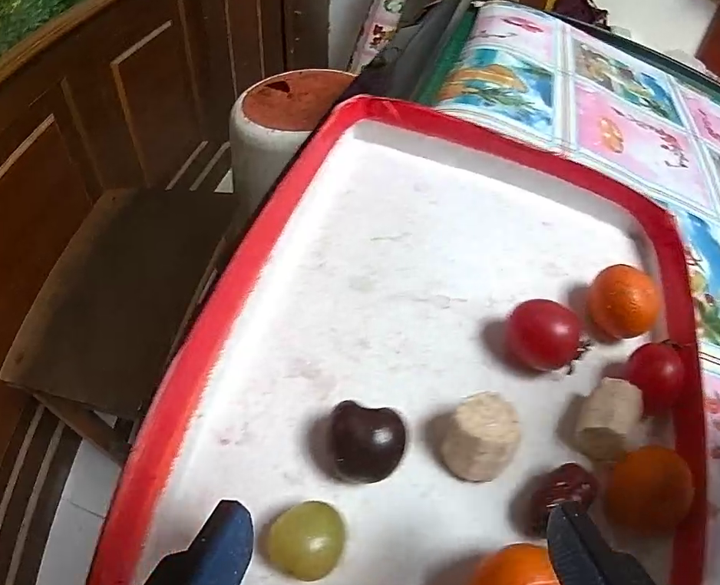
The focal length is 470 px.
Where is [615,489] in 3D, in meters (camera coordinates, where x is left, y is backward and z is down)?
(-0.096, -0.148, 0.071)

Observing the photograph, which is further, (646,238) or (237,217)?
(237,217)

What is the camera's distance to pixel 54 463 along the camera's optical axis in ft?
2.68

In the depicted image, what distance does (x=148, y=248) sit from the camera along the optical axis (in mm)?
637

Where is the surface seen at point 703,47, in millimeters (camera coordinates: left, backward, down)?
(-1105, -1137, -911)

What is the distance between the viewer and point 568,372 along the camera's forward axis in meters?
0.20

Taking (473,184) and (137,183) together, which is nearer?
(473,184)

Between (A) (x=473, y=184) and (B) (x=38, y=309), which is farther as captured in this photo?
(B) (x=38, y=309)

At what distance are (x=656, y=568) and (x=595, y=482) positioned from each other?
4.9 cm

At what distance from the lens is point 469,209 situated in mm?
250

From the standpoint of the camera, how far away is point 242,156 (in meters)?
0.75

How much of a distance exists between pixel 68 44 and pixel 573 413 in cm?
94.3

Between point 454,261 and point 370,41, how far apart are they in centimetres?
146.6

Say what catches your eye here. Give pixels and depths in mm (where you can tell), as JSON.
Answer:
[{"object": "dark wooden stool", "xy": [114, 299], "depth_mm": 582}, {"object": "dark cherry", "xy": [368, 441], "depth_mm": 148}, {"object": "green grape", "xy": [308, 541], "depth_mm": 129}, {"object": "red date", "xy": [563, 495]}]

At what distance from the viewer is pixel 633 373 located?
177 millimetres

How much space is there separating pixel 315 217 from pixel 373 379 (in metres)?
0.09

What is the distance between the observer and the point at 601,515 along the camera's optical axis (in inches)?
6.06

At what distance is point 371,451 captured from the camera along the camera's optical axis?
0.483ft
